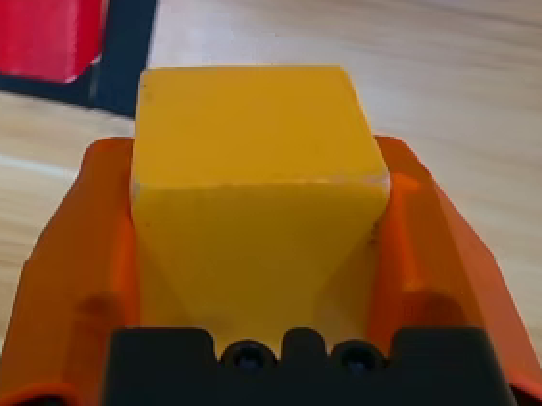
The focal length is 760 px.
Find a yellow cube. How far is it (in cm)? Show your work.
Pixel: (258, 162)
Opposite edges: (131, 208), (383, 208)
Span in pixels = 383 − 131 = 252 px
True span ≈ 4.0 cm
Distance = focal length × true span / span in pixels = 760 × 4.0 / 252 = 12.1 cm
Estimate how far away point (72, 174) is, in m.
0.32
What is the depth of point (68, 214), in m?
0.12
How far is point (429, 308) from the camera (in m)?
0.10
